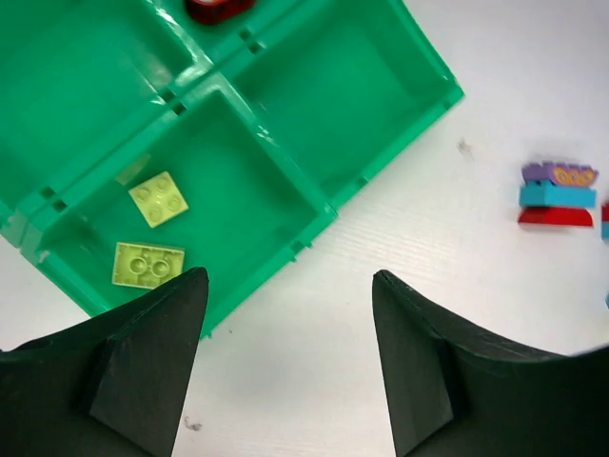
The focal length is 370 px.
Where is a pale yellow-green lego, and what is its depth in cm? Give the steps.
Location: (157, 197)
Opposite edges: (147, 179), (169, 218)
Size in the image = √((169 − 147)² + (218 − 179)²) = 45 px
True size ≈ 3.2 cm
Depth = focal length × true size / size in the image = 370 × 3.2 / 45 = 26.3 cm
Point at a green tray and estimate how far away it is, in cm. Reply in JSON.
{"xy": [273, 109], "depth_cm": 31.2}
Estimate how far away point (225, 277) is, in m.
0.308
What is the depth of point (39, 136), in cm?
27.1
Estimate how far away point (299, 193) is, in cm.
24.7
